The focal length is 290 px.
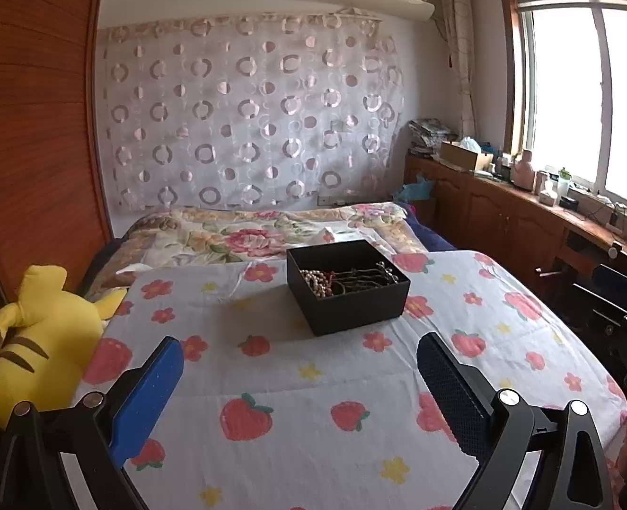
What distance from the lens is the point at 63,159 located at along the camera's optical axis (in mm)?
704

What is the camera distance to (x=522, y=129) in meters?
1.544

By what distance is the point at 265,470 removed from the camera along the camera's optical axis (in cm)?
18.7

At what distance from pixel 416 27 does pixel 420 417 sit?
265.3 centimetres

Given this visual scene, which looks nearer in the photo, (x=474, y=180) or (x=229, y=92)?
(x=474, y=180)

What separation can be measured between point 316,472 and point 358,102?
2.244m

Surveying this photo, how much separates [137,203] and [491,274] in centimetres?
225.1

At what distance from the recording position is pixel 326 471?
18.9 centimetres

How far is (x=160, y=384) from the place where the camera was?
0.274ft

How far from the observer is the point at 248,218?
1.416m

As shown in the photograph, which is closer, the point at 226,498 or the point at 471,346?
the point at 226,498

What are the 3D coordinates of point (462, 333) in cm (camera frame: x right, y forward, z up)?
(19.7, 34.0, -10.3)

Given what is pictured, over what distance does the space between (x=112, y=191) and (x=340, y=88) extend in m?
1.889

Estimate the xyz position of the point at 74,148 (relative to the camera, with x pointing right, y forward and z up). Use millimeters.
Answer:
(-898, 770, 405)

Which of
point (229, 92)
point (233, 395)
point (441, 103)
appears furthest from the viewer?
point (441, 103)

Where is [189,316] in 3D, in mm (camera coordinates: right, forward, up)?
(-164, 358, -82)

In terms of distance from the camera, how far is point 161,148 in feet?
5.884

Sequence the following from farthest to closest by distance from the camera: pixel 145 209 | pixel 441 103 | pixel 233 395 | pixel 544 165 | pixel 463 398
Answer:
pixel 441 103, pixel 145 209, pixel 544 165, pixel 233 395, pixel 463 398

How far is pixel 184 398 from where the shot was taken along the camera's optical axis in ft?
0.801

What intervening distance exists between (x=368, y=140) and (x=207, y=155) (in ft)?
4.017

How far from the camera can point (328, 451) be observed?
0.207 meters

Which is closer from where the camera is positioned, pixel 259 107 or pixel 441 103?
pixel 259 107

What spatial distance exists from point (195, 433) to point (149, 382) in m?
0.187
